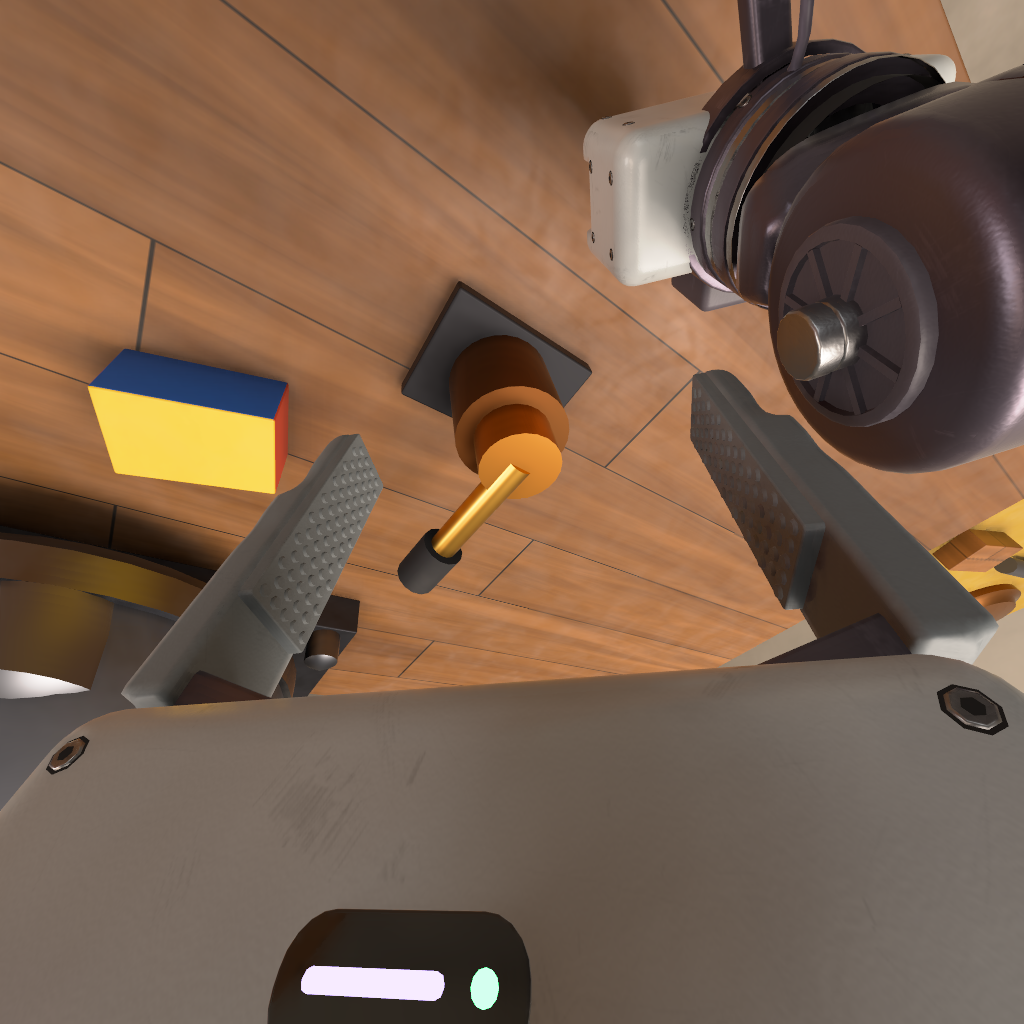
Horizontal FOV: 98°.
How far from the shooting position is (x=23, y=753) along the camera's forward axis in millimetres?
262

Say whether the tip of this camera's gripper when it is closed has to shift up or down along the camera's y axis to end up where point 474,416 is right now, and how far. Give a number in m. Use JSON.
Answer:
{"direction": "up", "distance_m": 0.035}

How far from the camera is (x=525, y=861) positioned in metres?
0.036

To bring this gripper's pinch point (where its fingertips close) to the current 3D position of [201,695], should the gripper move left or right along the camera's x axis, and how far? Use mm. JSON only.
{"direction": "left", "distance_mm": 57}

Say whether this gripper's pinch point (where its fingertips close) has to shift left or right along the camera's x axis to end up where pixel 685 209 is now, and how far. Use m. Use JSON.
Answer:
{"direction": "right", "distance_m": 0.057}

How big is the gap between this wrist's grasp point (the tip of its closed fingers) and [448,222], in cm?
20.5

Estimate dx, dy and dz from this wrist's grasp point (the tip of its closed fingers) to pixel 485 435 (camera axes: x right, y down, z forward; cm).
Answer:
(-1.9, -2.1, 12.2)

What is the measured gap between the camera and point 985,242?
6.5cm

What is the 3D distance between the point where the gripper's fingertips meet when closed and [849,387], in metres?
0.085

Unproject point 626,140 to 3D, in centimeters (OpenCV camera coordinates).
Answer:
(3.6, -11.8, 14.1)

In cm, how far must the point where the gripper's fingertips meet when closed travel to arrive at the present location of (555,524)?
35.2

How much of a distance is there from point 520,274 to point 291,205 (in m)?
0.141

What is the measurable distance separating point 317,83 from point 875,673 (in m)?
0.320

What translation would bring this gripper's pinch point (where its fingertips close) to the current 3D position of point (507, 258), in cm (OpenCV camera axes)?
(-0.6, -14.3, 14.8)

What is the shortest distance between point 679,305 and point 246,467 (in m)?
0.340

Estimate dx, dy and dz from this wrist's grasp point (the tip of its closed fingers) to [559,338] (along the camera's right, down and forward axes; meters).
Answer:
(0.033, -0.107, 0.193)

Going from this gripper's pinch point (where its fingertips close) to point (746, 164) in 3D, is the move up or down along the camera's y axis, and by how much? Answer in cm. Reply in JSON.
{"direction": "up", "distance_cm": 7.4}

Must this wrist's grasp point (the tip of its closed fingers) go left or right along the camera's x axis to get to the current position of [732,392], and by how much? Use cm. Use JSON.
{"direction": "right", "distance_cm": 5.3}

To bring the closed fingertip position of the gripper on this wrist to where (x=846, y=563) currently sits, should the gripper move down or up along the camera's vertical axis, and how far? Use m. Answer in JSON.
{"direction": "down", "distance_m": 0.033}

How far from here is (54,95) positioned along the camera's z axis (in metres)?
0.212
